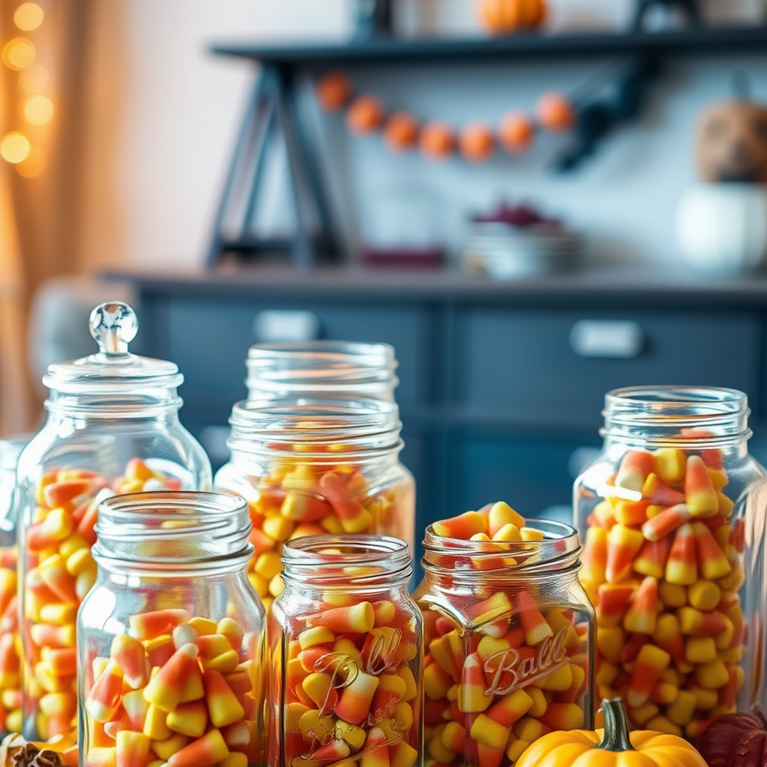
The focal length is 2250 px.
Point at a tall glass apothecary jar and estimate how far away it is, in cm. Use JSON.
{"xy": [75, 485], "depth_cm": 127.5}
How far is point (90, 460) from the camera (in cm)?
129.0
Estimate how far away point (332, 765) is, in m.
1.159
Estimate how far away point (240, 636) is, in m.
1.152
